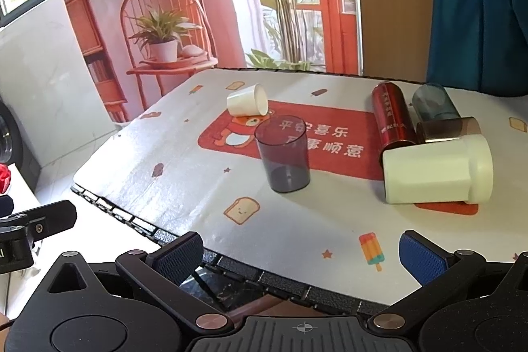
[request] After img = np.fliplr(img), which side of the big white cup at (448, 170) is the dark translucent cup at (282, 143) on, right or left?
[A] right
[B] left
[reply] A
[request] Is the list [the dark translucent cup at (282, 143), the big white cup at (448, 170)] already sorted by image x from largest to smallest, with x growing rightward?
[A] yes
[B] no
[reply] B
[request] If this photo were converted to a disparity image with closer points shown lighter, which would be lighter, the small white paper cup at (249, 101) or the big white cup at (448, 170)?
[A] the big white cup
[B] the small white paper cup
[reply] A
